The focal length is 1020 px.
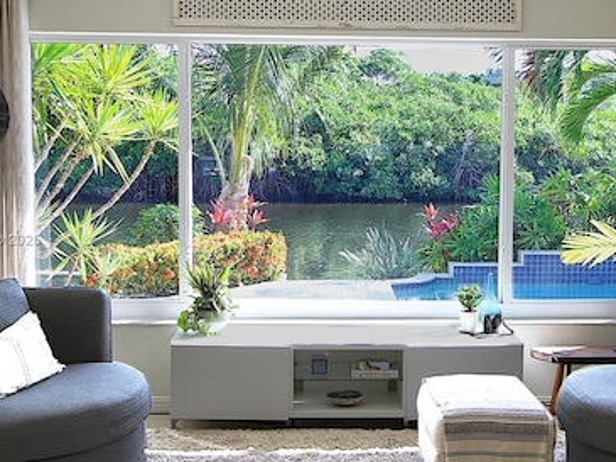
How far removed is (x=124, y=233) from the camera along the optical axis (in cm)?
591

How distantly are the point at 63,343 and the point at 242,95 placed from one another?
5.90 ft

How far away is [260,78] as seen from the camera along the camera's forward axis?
583 centimetres

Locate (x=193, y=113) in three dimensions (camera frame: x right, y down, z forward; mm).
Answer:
(-650, -667, 5876)

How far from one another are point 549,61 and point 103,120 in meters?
2.54

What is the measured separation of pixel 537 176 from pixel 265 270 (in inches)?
65.6

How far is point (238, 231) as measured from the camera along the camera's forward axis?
19.5ft

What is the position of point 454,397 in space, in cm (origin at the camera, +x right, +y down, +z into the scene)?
(61, 69, 422)

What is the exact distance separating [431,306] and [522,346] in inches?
33.5

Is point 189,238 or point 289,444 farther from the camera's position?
point 189,238

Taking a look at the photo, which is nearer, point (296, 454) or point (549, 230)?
point (296, 454)

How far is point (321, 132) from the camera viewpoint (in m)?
5.89

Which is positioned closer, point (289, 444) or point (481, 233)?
point (289, 444)

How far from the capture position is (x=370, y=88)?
5857 mm

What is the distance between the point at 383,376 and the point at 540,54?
2.04m

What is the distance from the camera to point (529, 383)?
18.8ft

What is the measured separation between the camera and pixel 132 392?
436 cm

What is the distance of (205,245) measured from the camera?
5.94m

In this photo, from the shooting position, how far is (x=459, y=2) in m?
5.59

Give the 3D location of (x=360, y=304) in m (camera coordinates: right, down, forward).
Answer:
(0.31, 0.43, 5.97)

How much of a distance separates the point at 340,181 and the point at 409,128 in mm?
500
